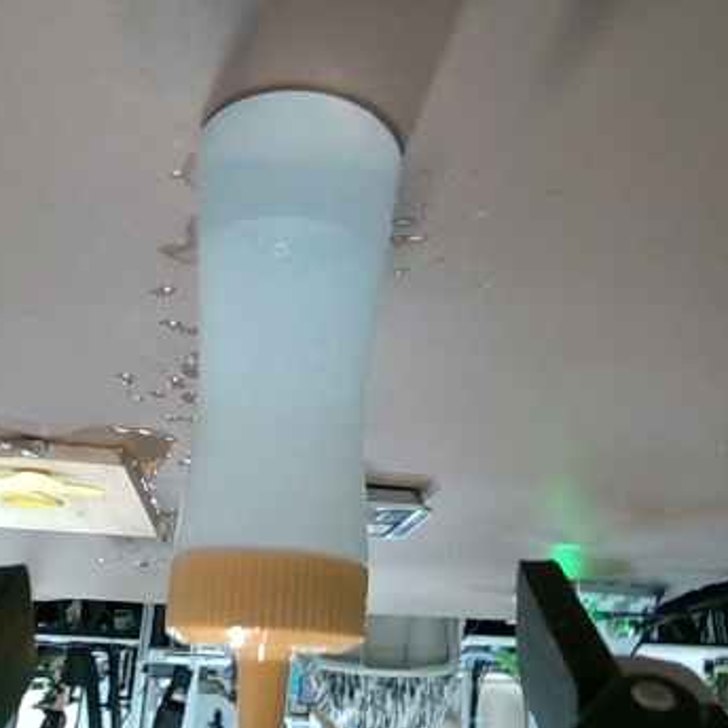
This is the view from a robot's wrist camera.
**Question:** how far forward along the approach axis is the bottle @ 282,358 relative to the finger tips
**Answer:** 6.6cm

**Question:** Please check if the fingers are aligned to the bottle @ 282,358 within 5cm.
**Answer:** yes

